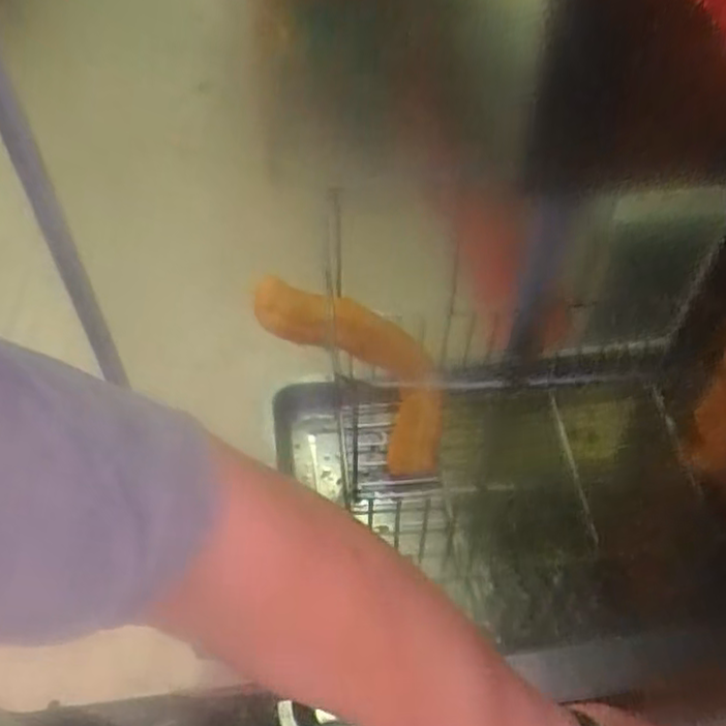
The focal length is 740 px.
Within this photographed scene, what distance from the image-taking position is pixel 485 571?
2.367 feet

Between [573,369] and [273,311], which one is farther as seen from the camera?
[573,369]

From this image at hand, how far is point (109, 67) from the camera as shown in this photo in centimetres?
71.1

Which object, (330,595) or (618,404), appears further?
(618,404)

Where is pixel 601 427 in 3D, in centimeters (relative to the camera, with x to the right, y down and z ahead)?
(27.9, 7.6, 86.5)

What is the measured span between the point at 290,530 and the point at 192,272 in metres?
0.628

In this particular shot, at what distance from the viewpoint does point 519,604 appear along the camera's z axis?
2.371 ft

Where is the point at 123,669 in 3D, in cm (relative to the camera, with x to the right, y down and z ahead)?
(-42.2, 54.0, 130.1)

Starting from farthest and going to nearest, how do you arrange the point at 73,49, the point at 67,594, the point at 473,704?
the point at 73,49 → the point at 473,704 → the point at 67,594

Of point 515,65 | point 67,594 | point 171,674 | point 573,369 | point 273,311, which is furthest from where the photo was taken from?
point 171,674

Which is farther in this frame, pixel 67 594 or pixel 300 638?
pixel 300 638

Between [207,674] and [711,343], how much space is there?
0.987 metres

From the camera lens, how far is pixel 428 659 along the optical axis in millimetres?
319

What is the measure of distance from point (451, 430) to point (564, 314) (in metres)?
0.188

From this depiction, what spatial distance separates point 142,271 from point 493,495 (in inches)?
19.72

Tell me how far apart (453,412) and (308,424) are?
167 mm

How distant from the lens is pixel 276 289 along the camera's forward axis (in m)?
0.652

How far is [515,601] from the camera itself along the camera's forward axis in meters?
0.723

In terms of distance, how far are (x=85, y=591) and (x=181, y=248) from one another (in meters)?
0.656

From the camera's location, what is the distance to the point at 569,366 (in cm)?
86.8

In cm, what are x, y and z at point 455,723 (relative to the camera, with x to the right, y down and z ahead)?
(4.4, 17.0, 34.8)

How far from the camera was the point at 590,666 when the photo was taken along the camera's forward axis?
452 mm

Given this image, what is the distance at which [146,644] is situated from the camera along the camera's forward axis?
127.8 cm
